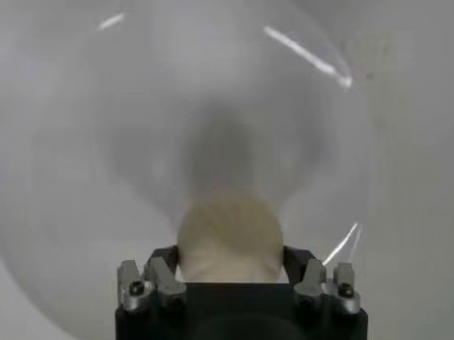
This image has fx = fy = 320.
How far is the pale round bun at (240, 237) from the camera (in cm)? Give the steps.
True size ≈ 7.4 cm
Opposite edges: (177, 237), (281, 237)
Apparent size = 281 - 177 = 104 px
Depth = focal length × true size / apparent size = 320 × 7.4 / 104 = 22.8 cm
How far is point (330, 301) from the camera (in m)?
0.150
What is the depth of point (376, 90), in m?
0.290
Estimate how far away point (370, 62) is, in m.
0.290
